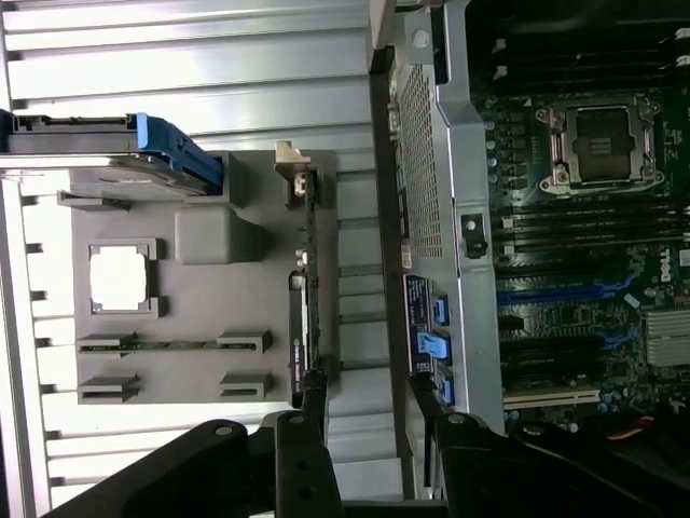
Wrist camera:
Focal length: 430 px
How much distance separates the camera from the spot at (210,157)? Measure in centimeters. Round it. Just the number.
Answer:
29
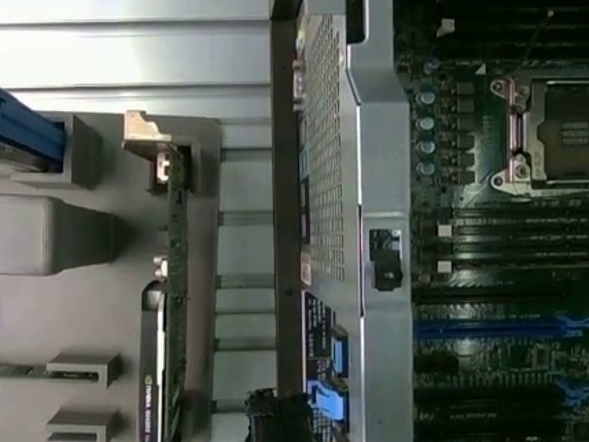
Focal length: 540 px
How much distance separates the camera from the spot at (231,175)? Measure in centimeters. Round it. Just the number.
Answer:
34
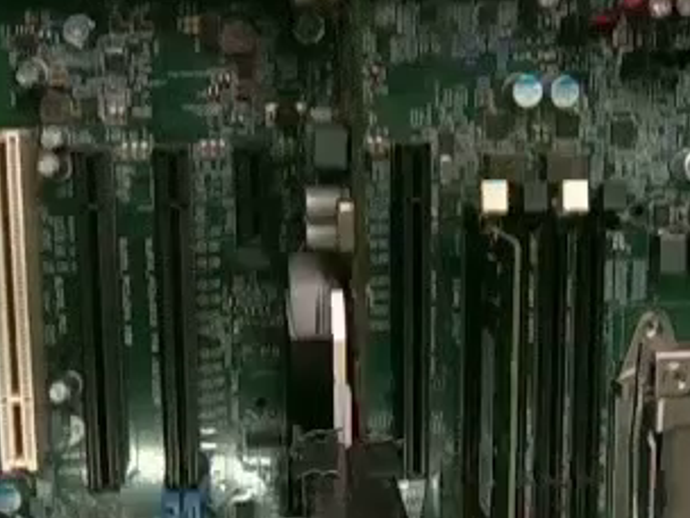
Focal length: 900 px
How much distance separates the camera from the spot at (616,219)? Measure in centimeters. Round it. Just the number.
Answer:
23
